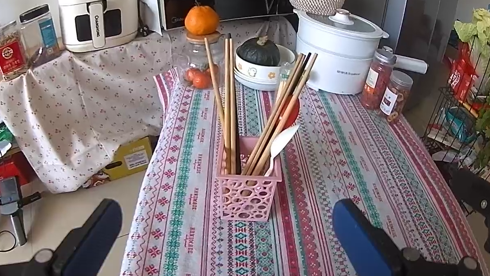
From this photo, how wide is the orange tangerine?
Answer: 79 millimeters
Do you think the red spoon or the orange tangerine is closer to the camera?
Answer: the red spoon
